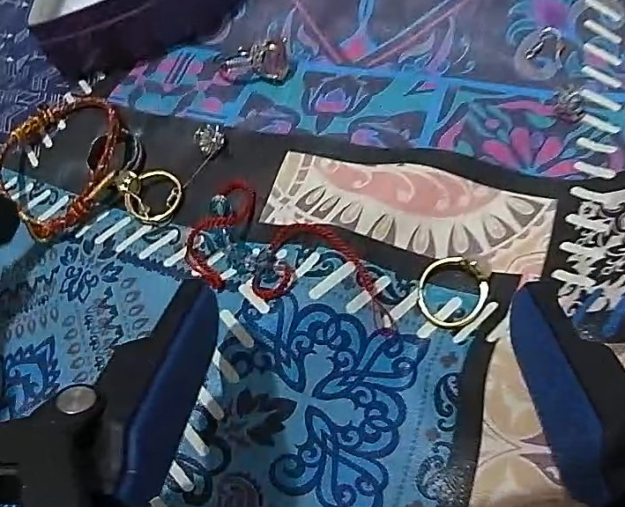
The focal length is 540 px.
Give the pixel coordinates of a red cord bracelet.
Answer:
(244,243)

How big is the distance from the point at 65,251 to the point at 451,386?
0.13 metres

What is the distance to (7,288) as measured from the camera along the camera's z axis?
0.17m

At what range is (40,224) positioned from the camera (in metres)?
0.18

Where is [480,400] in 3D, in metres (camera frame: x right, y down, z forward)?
(0.039, 0.036, 0.123)

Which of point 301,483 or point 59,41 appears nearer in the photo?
point 301,483

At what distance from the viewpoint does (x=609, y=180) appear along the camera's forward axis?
0.14 metres

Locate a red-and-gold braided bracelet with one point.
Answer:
[63, 169]

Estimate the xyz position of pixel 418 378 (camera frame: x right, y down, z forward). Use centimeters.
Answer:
(2.6, 3.3, 13.6)

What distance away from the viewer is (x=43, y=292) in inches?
6.68

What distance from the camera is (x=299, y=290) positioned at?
0.15m

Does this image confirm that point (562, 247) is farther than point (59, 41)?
No

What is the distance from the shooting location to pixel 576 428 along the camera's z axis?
0.256 ft

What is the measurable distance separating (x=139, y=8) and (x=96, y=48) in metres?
0.03

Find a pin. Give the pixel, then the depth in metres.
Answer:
(211, 138), 0.182 metres

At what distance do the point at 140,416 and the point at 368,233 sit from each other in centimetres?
9.0

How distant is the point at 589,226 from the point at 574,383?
0.07 m

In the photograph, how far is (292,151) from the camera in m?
0.17

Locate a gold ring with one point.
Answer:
(451,282)

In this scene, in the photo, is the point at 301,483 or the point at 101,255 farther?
the point at 101,255

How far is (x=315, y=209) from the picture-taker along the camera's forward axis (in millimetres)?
161
